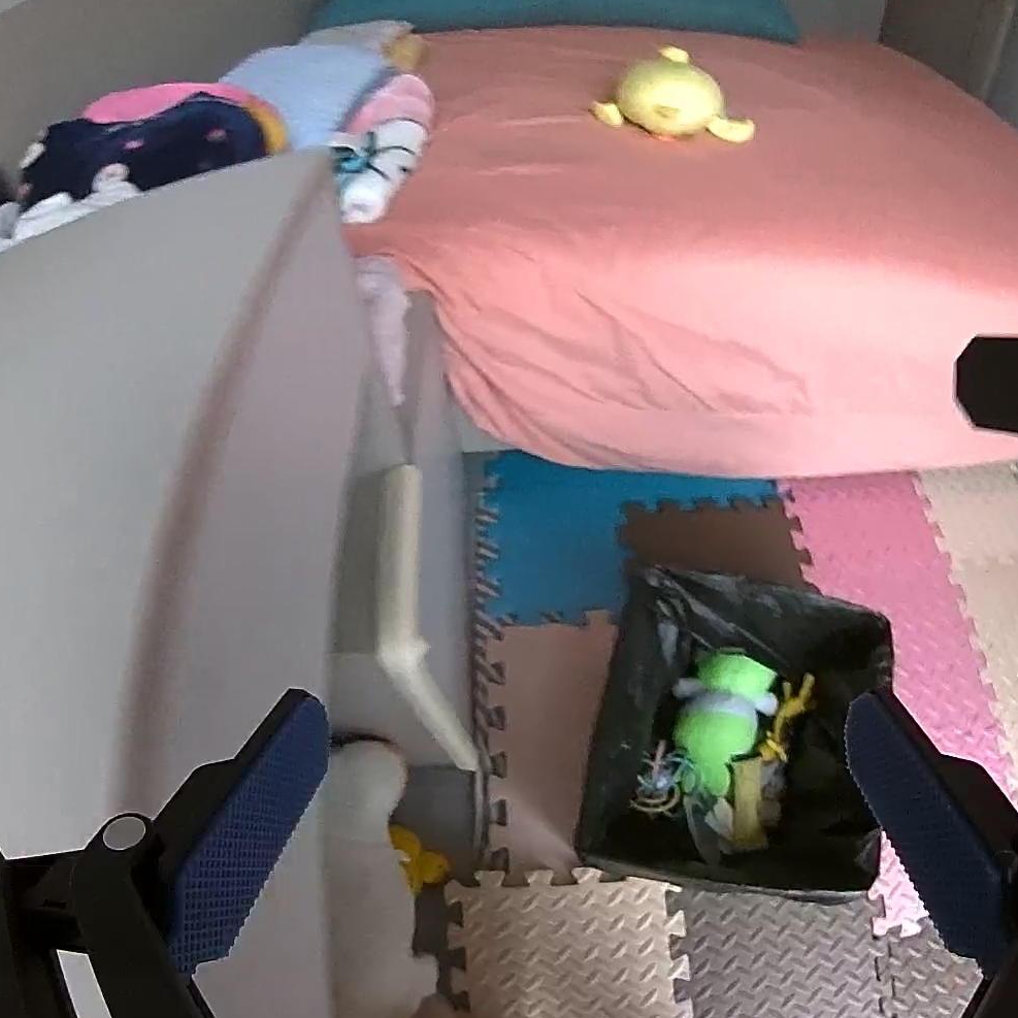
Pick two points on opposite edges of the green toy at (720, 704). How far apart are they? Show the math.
True size ≈ 17.8 cm
Endpoints: (680, 776), (748, 657)
Size in the image = √((748 − 680)² + (776 − 657)²) = 137 px
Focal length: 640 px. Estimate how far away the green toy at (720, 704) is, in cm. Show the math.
Distance = focal length × true size / size in the image = 640 × 17.8 / 137 = 83.2 cm
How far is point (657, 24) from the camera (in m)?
1.350
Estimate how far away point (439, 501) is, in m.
0.745
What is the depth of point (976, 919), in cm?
5.8
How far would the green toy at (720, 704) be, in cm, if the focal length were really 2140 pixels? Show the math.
Distance = focal length × true size / size in the image = 2140 × 17.8 / 137 = 278.0 cm
